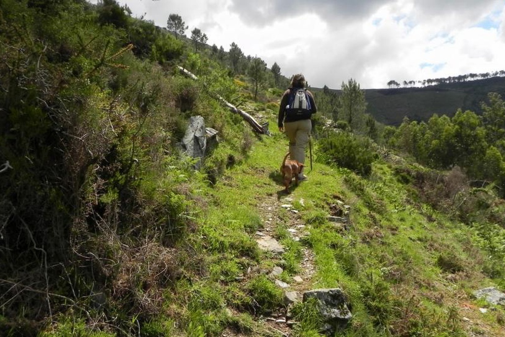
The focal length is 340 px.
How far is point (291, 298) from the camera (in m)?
3.746
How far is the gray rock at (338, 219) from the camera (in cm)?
613.3
